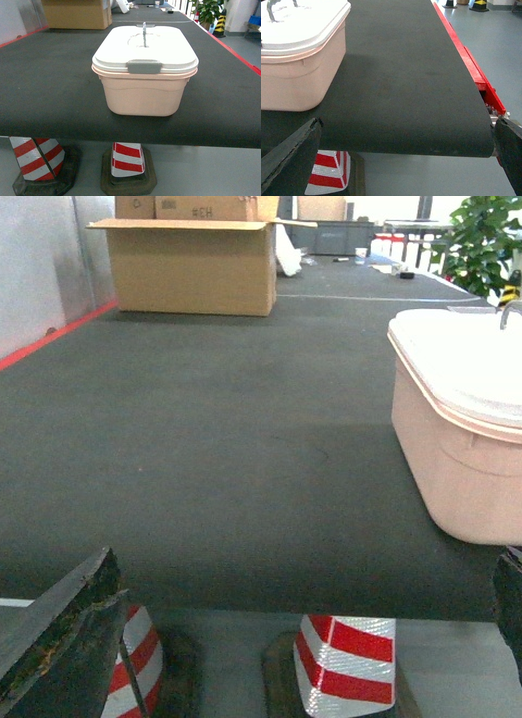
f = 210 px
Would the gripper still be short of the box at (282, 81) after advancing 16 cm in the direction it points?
yep
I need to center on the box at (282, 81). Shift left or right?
left
